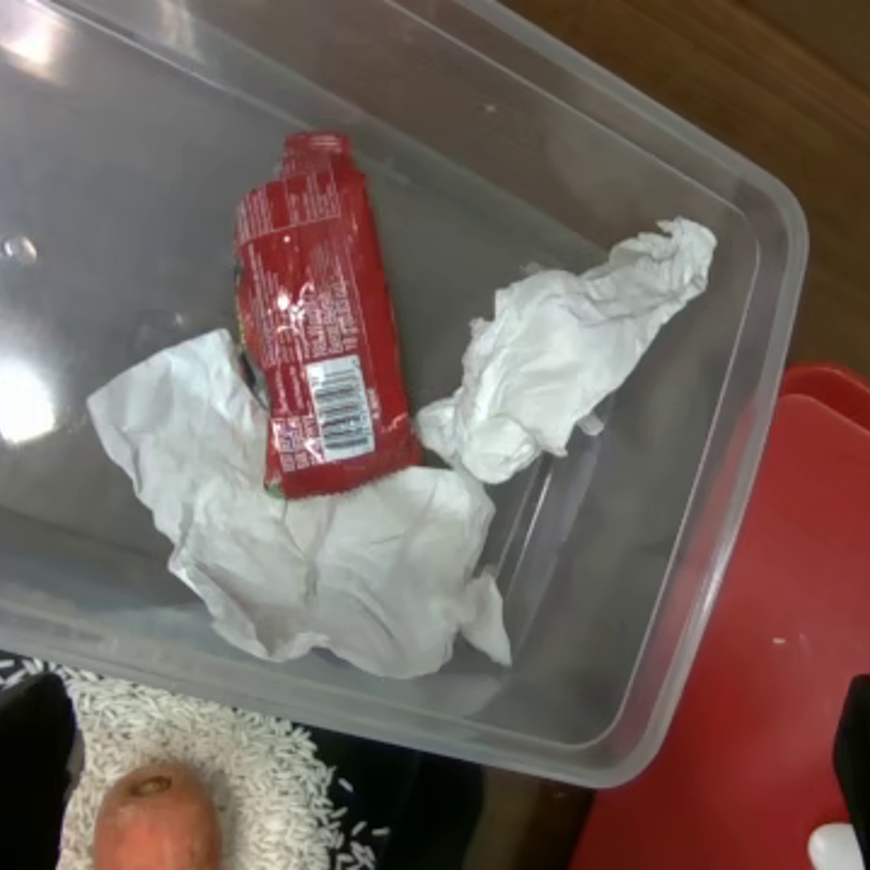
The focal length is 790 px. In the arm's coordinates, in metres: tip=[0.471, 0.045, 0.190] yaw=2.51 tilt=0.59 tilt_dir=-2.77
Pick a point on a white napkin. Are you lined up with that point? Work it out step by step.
White napkin: pixel (334, 571)
Spot straight below the gripper: (282, 560)
Error right in the image ≈ 0.018 m
Error up in the image ≈ -0.004 m
Image right, in the arm's axes = (cos(yaw), sin(yaw)) = (cos(2.51), sin(2.51)) = (-0.807, 0.590)
Image up, in the arm's axes = (-sin(yaw), cos(yaw)) = (-0.590, -0.807)
Move = error right × image right + error up × image up = 0.018 × (-0.807, 0.590) + (-0.004) × (-0.590, -0.807) = (-0.012, 0.014) m
Target = tip + move = (0.471, 0.045) + (-0.012, 0.014) = (0.459, 0.059) m
Distance to move = √((-0.012)² + 0.014²) = 0.018 m
Lined up (within 0.02 m)? 0.018 < 0.02, so yes
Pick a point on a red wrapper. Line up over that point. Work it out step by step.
Red wrapper: pixel (312, 303)
Spot straight below the gripper: (282, 560)
Error right in the image ≈ 0.008 m
Error up in the image ≈ 0.083 m
Image right, in the arm's axes = (cos(yaw), sin(yaw)) = (cos(2.51), sin(2.51)) = (-0.807, 0.590)
Image up, in the arm's axes = (-sin(yaw), cos(yaw)) = (-0.590, -0.807)
Move = error right × image right + error up × image up = 0.008 × (-0.807, 0.590) + 0.083 × (-0.590, -0.807) = (-0.055, -0.062) m
Target = tip + move = (0.471, 0.045) + (-0.055, -0.062) = (0.416, -0.017) m
Distance to move = √((-0.055)² + (-0.062)²) = 0.083 m
Lined up before moving (within 0.02 m)? 0.083 ≥ 0.02, so no
